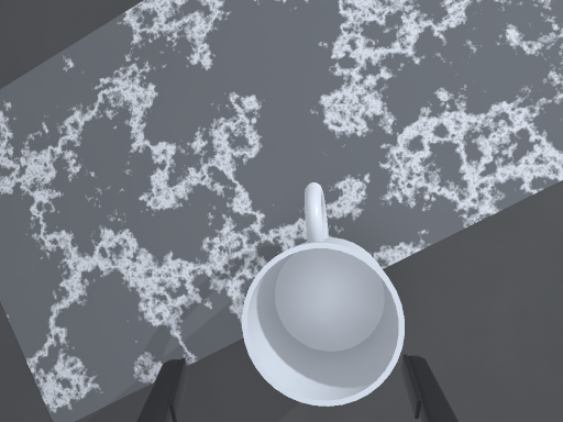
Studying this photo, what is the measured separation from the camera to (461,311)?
31.6 centimetres

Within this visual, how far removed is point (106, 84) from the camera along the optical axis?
1.188 feet

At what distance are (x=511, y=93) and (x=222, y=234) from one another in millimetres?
235

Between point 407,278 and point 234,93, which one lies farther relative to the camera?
point 234,93

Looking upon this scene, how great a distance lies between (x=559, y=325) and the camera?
12.05 inches

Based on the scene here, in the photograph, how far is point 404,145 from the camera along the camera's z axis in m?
0.325

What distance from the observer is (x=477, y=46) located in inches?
12.56

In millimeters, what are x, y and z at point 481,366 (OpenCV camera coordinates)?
(142, 110, 313)

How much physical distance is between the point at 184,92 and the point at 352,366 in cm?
24.0

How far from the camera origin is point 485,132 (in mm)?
316

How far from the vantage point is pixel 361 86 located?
331mm

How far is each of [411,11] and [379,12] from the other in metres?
0.023

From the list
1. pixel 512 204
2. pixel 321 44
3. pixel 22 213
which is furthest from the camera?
pixel 22 213

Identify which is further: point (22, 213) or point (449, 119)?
point (22, 213)

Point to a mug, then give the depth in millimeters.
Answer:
[323, 317], 326 millimeters

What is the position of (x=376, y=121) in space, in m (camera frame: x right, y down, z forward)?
(0.071, -0.067, 0.328)

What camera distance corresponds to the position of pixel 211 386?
34.2 centimetres

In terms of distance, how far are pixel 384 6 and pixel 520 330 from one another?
255mm
